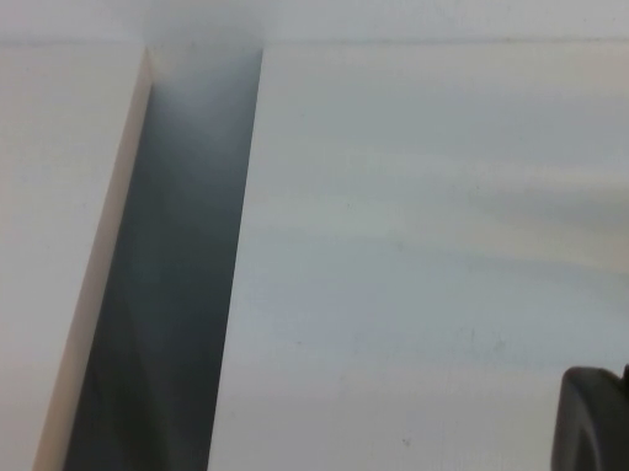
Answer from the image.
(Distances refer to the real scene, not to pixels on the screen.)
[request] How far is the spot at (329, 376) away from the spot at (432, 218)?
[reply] About 138 millimetres.
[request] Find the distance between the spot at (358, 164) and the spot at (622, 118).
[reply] About 199 millimetres.
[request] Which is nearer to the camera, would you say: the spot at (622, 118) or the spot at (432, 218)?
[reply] The spot at (432, 218).
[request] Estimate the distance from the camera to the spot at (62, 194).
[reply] About 485 millimetres.
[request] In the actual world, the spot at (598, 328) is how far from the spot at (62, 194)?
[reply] About 334 millimetres.
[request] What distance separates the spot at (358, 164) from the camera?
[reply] About 497 millimetres.
